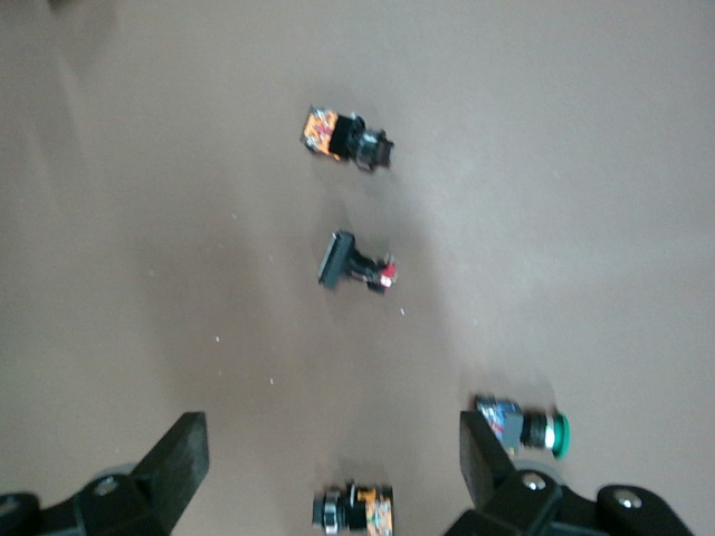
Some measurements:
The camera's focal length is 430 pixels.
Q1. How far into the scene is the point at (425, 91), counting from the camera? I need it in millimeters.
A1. 380 millimeters

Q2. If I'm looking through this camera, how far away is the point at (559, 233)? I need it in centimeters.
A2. 37.5 centimeters

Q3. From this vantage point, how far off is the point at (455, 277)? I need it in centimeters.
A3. 39.1 centimeters

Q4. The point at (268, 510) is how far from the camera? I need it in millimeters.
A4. 436 millimeters

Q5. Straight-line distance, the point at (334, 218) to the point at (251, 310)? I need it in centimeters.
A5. 12.1 centimeters

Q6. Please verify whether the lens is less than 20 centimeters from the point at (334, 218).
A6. No

